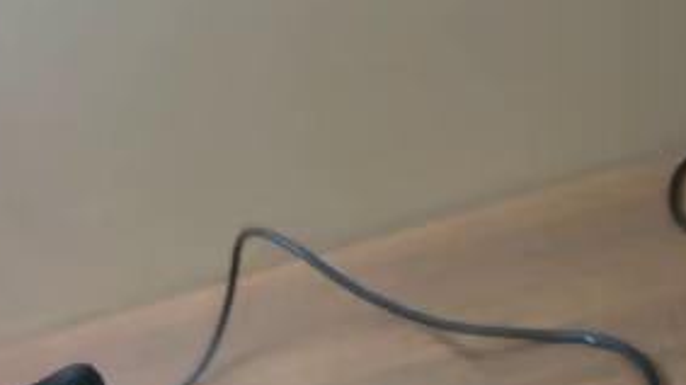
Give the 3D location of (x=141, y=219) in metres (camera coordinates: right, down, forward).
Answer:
(-0.166, 0.021, 0.720)

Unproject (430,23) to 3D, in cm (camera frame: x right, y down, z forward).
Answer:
(6.5, -12.5, 57.4)

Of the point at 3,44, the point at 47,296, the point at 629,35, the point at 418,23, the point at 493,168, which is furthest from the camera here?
the point at 47,296

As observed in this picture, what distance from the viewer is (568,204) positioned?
0.568 m

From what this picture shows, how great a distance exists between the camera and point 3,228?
2.488ft

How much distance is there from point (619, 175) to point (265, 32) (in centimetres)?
29.0

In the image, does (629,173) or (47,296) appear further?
(47,296)

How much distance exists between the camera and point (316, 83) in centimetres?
62.0

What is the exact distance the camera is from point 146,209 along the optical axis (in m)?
0.714

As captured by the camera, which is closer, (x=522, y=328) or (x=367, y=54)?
(x=522, y=328)

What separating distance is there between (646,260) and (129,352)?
423mm

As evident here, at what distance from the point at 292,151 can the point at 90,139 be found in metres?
0.168

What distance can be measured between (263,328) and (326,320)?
5.8 centimetres

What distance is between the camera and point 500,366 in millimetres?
445

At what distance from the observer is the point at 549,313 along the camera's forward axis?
467 mm

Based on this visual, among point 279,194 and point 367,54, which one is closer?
point 367,54

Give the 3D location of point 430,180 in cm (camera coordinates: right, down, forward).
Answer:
(7.2, -1.0, 63.7)

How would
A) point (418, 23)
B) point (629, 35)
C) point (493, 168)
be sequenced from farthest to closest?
point (493, 168) > point (418, 23) > point (629, 35)

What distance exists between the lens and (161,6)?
0.619 m

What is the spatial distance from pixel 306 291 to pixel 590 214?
0.754 feet

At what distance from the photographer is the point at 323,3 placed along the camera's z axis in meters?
0.587

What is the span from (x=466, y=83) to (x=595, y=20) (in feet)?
0.355

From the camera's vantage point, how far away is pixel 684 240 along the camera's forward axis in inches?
18.24
